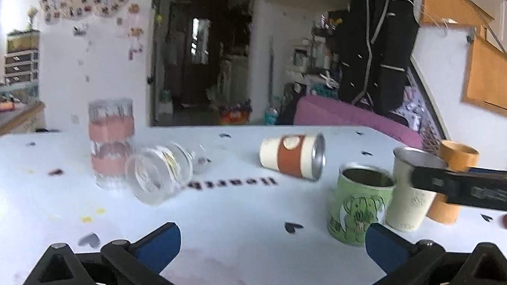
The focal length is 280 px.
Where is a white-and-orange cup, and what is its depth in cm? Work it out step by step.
Pixel: (294, 156)
Opposite edges: (259, 161), (324, 156)
Span in the image = √((324 − 259)² + (161 − 156)²) = 65 px
Physical span ≈ 11.8 cm
Depth = focal length × physical span ÷ span in the image = 280 × 11.8 ÷ 65 = 50.8 cm
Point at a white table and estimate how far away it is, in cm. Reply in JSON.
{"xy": [236, 224], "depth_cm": 34.9}
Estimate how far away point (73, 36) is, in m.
1.875
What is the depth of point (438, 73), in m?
0.816
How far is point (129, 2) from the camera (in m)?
1.976
